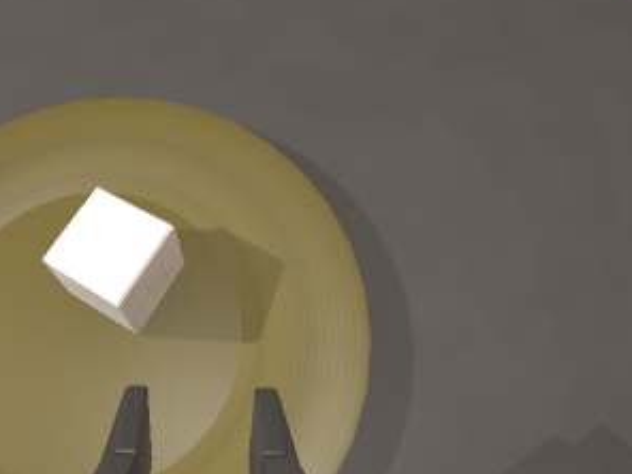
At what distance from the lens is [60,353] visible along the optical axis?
0.217 metres

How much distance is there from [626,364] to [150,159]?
279 mm

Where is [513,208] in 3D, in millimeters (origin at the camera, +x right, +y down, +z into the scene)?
(112, -15, 284)

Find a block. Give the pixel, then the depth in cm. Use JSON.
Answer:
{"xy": [116, 259], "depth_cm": 19.9}

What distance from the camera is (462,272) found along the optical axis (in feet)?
0.864

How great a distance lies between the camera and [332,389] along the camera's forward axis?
0.709 ft

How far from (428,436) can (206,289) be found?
0.405ft

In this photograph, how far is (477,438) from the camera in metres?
0.227

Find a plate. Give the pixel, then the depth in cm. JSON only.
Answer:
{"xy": [45, 370], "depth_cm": 21.3}

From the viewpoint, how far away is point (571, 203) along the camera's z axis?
0.290 metres

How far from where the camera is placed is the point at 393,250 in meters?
0.265

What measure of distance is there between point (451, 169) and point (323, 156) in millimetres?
73

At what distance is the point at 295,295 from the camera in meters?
0.236

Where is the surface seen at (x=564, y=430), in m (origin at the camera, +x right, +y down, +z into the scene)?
(0.126, 0.094, 0.232)

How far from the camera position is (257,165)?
0.857 feet
